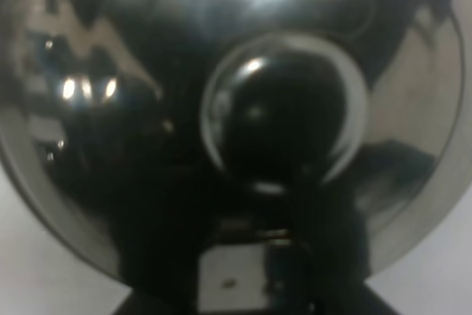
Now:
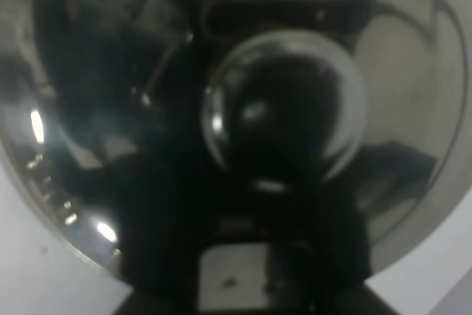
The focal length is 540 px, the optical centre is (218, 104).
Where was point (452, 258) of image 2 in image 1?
out of view
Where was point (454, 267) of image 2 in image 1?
out of view
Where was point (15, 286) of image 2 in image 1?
out of view
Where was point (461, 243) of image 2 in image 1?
out of view
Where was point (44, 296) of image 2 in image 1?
out of view
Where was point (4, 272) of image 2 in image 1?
out of view
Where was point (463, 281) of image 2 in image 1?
out of view
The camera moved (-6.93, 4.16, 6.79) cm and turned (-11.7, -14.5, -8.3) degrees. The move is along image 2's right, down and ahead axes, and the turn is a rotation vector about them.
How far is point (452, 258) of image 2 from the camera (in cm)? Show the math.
Match in image 1: out of view, so can't triangulate
Estimated depth: about 36.2 cm
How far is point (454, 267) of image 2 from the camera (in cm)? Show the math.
Match in image 1: out of view, so can't triangulate
Estimated depth: about 36.9 cm
